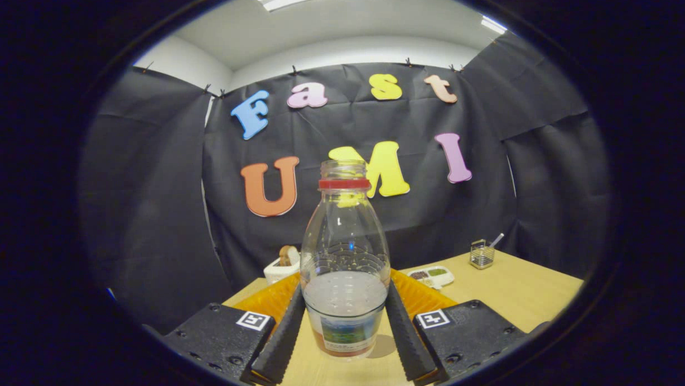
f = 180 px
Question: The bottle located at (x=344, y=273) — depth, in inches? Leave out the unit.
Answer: 3.4

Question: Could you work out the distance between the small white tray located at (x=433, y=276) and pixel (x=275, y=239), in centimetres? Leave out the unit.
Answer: 70.1

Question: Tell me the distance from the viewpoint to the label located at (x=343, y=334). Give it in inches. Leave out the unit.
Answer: 3.2

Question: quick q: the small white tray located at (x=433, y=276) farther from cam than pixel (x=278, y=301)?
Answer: Yes.

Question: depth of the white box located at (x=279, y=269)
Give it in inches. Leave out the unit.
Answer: 19.6

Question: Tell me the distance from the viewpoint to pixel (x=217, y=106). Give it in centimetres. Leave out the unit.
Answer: 94.0

